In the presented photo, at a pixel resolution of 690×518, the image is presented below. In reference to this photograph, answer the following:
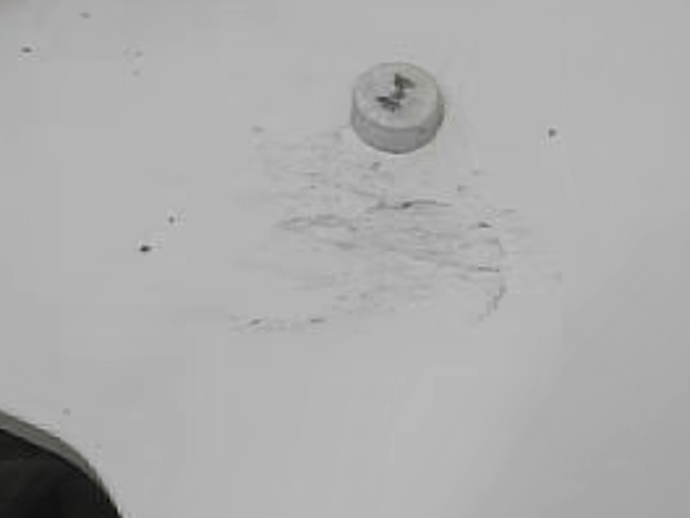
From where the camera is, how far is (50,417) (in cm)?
37.5

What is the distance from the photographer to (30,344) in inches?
15.26

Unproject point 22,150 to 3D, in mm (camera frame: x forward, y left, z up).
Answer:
(426, 105, 35)

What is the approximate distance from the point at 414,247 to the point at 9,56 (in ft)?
0.515

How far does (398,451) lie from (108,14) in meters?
0.194

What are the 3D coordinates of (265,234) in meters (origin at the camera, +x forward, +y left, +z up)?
(0.409, 0.025, 0.008)

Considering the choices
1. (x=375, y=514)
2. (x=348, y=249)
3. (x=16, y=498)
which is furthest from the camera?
(x=348, y=249)

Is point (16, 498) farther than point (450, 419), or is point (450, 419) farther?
point (450, 419)

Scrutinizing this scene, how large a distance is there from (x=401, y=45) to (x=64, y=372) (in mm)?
164

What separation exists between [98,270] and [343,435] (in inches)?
3.71

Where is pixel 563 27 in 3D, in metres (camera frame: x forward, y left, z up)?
(0.455, -0.078, 0.082)

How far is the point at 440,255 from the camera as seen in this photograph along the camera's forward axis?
40.4cm

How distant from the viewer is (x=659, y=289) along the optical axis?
397mm

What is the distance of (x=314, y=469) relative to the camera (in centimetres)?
36.6

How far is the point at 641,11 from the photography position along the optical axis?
459 millimetres

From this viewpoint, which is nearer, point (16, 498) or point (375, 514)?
point (16, 498)

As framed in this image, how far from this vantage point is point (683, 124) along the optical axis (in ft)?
1.416

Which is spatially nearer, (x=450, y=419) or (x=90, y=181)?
(x=450, y=419)

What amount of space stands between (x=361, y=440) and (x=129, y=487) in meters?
0.067

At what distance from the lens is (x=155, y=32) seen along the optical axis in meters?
0.453

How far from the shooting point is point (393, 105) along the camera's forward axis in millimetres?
423

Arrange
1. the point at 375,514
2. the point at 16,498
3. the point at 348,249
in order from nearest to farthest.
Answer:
the point at 16,498 → the point at 375,514 → the point at 348,249

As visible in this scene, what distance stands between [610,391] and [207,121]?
160 millimetres
